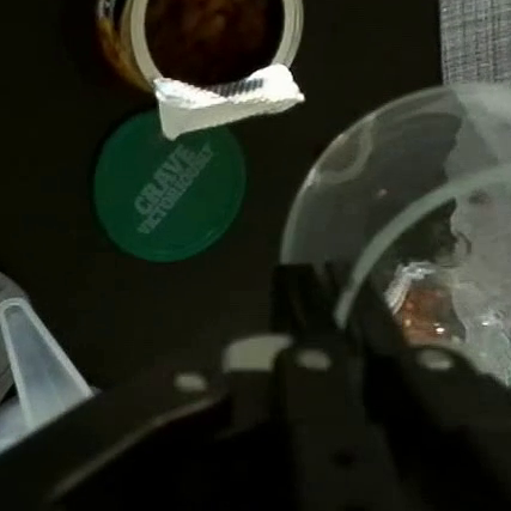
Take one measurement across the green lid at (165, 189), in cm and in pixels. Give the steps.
True size ≈ 8.7 cm
Edge pixels: (94, 173), (239, 206)
Size in the image = √((239 - 94)² + (206 - 173)²) = 149 px
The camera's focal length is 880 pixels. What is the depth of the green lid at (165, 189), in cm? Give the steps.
Depth = focal length · true size / size in the image = 880 · 8.7 / 149 = 51.4 cm
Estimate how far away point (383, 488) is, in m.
0.092
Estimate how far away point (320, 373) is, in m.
0.124
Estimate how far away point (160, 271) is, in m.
0.499
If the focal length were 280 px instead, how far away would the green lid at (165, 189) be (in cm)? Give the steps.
Depth = focal length · true size / size in the image = 280 · 8.7 / 149 = 16.3 cm
